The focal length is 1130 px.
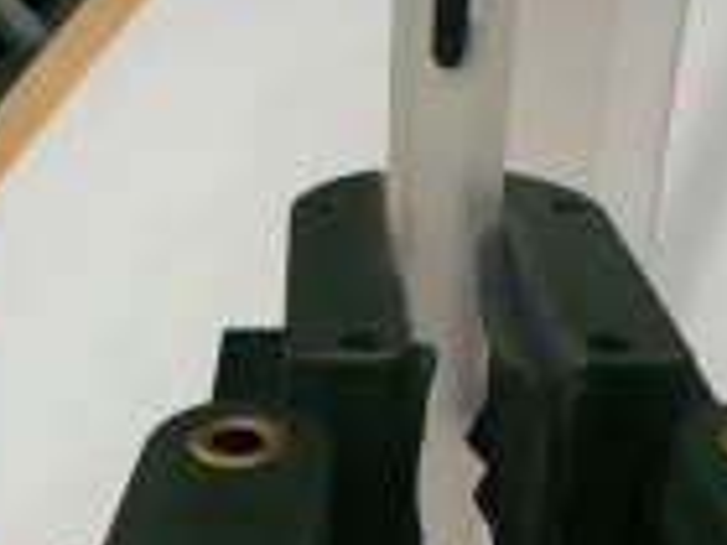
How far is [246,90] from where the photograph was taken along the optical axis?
1.330 feet

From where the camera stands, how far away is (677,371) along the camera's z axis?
83 millimetres

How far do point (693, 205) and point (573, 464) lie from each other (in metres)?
0.20

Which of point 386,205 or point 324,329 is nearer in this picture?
point 324,329

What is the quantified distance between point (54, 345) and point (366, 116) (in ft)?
0.41

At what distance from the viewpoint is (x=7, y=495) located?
1.059 ft

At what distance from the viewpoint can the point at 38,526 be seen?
307 mm

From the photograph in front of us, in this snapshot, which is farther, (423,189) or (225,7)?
(225,7)

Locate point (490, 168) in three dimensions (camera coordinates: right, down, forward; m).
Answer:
(0.012, -0.009, 0.104)

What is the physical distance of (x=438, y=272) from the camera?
0.352 feet

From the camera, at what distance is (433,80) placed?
0.10 m

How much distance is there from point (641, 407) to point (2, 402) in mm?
304

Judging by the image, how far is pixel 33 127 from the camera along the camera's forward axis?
0.52 metres

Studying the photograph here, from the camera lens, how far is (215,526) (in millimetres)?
68

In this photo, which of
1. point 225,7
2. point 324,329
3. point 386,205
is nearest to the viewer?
point 324,329

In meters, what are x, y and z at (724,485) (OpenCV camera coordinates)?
(0.023, 0.014, 0.071)

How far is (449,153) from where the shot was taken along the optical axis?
0.10 meters

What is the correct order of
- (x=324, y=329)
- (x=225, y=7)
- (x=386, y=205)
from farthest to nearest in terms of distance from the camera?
(x=225, y=7)
(x=386, y=205)
(x=324, y=329)

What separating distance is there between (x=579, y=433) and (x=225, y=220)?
0.28 m

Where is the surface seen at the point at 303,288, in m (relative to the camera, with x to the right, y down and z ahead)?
(-0.005, 0.001, 0.095)

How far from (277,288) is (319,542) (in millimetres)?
259
